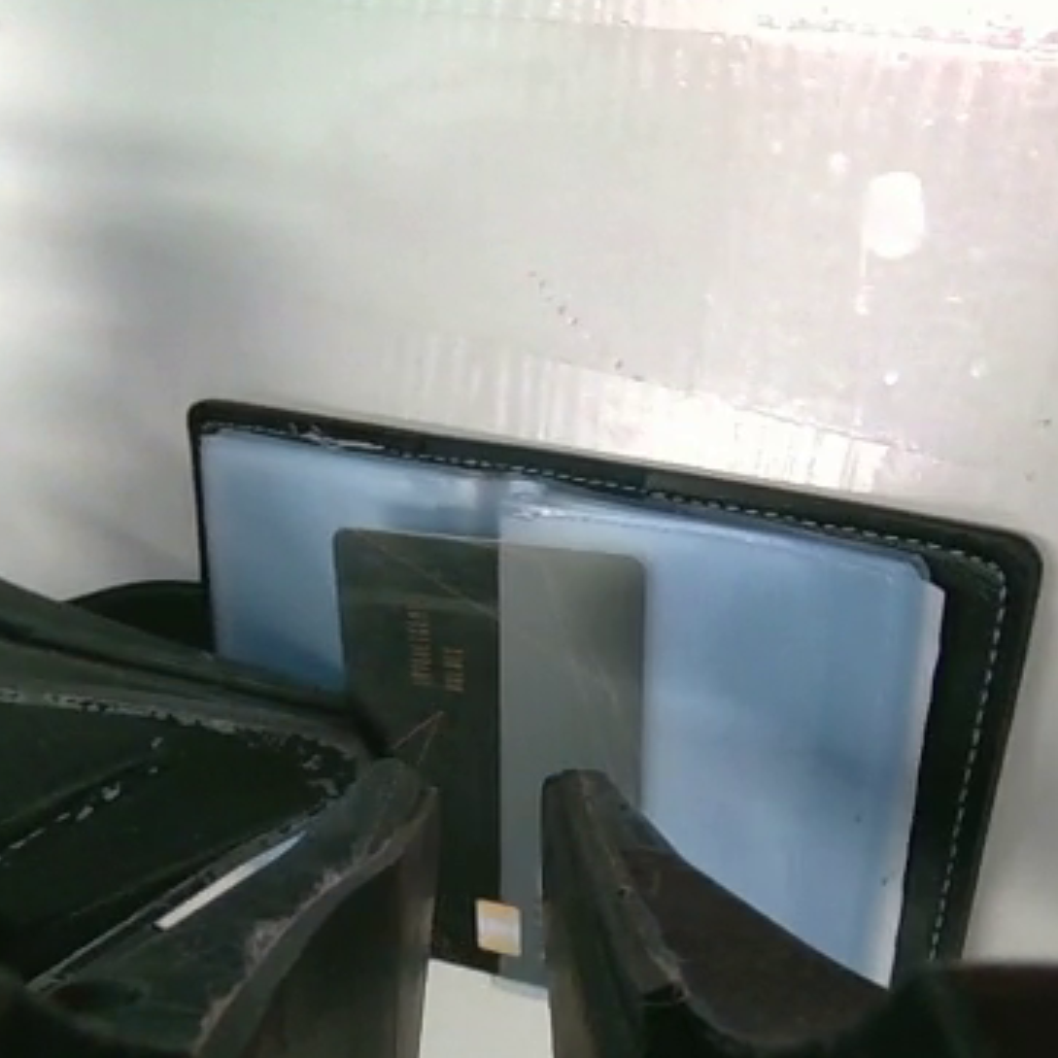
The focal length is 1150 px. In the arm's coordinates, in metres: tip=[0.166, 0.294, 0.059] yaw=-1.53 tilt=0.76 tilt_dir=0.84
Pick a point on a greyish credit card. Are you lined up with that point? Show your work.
Greyish credit card: at (491, 654)
Spot straight below the gripper: (641, 686)
Offset right in the picture ≈ -0.026 m
Offset up in the picture ≈ 0.001 m
Picture right, in the arm's axes = (cos(yaw), sin(yaw)) = (cos(-1.53), sin(-1.53)) = (0.041, -0.999)
Picture up, in the arm's axes = (-sin(yaw), cos(yaw)) = (0.999, 0.041)
Move = offset right × picture right + offset up × picture up = -0.026 × (0.041, -0.999) + 0.001 × (0.999, 0.041) = (0.000, 0.026) m
Target = tip + move = (0.166, 0.294) + (0.000, 0.026) = (0.166, 0.320) m
Distance to move = √(0.000² + 0.026²) = 0.026 m
Lined up (within 0.02 m)? 0.026 ≥ 0.02, so no
